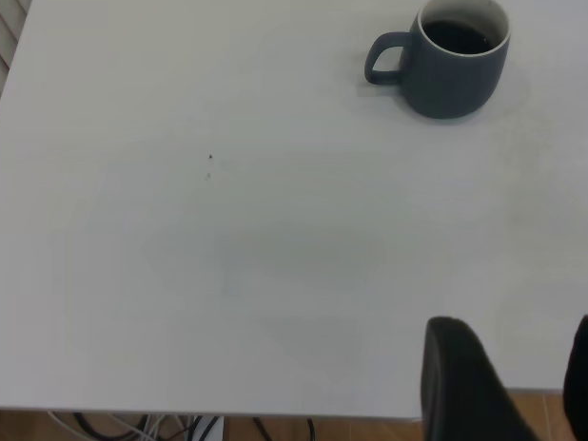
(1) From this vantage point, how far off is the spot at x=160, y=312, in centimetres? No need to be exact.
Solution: The spot at x=160, y=312 sits about 49 cm away.
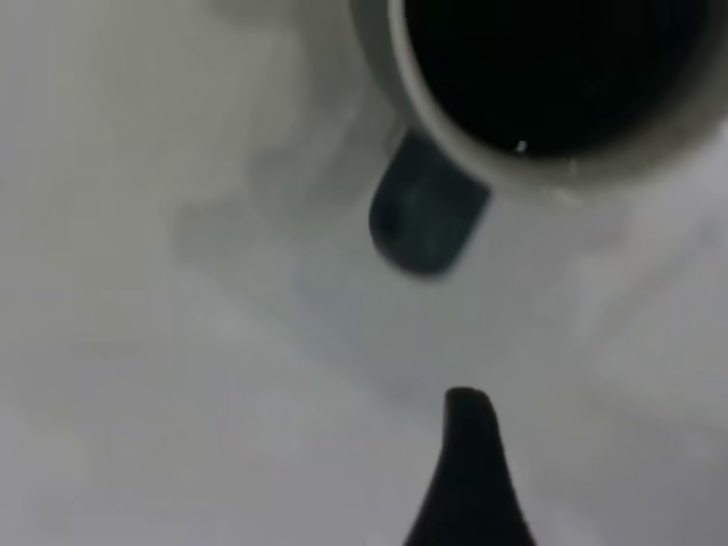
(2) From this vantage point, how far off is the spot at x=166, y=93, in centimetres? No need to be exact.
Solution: The spot at x=166, y=93 sits about 24 cm away.
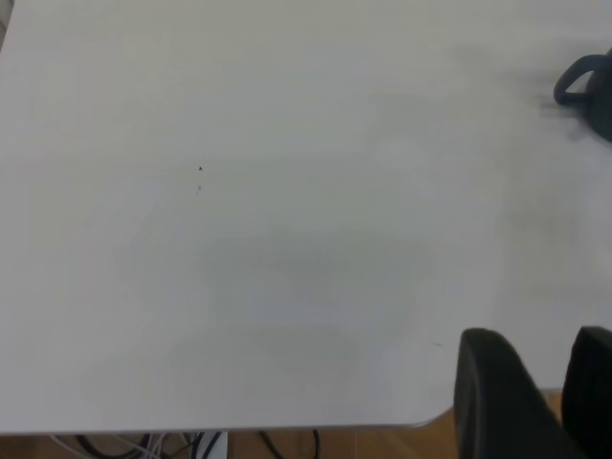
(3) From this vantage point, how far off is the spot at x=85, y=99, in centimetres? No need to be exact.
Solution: The spot at x=85, y=99 sits about 59 cm away.
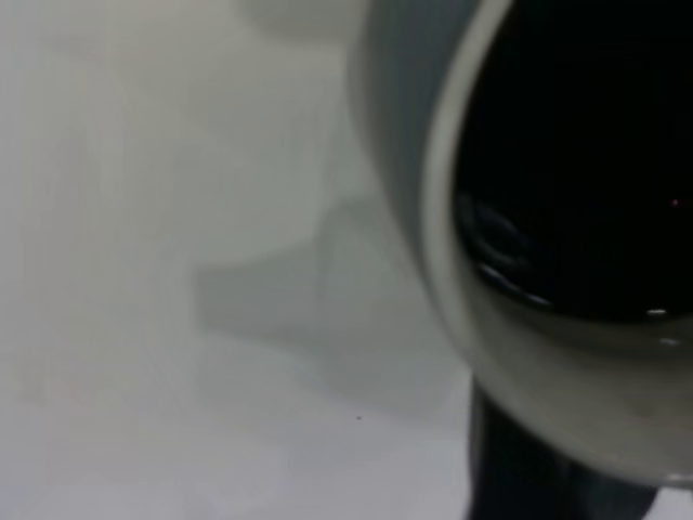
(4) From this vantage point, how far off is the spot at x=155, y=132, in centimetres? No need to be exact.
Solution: The spot at x=155, y=132 sits about 18 cm away.
